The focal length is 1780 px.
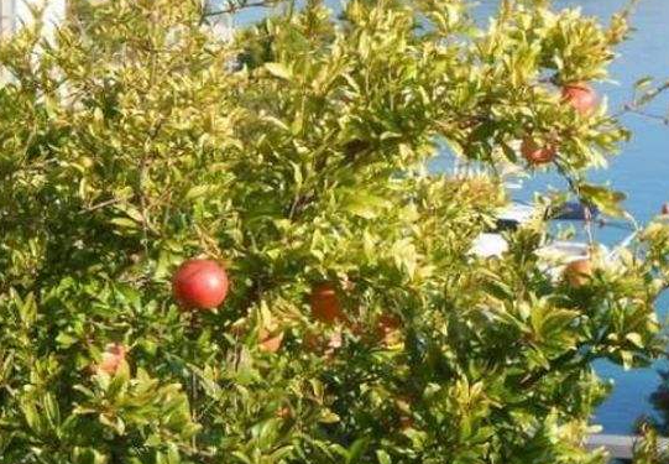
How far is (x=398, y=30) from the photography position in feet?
8.92

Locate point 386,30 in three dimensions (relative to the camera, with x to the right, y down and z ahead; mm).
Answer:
(78, -303, 2695)

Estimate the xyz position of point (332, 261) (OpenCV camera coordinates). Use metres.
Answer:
(0.00, 0.04, 2.61)

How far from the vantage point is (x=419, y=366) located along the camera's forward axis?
2.73m

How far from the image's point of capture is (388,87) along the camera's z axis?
8.59ft

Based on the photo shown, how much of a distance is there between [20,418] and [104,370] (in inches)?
5.7

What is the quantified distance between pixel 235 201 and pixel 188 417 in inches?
15.9

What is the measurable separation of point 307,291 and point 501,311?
308 mm

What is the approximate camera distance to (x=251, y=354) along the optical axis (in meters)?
2.69

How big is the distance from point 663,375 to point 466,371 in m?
9.67

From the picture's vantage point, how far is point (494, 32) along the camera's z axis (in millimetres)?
2673

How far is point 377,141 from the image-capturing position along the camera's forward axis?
265cm

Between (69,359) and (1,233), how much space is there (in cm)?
25

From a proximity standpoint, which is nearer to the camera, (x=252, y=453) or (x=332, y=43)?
(x=252, y=453)

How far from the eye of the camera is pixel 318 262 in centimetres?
260

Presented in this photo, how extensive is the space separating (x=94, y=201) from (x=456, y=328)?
580 millimetres

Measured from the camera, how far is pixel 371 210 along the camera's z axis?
9.04 feet

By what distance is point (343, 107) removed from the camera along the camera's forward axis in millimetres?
2676

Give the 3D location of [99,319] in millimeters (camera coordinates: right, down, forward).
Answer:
(-360, 135, 2731)
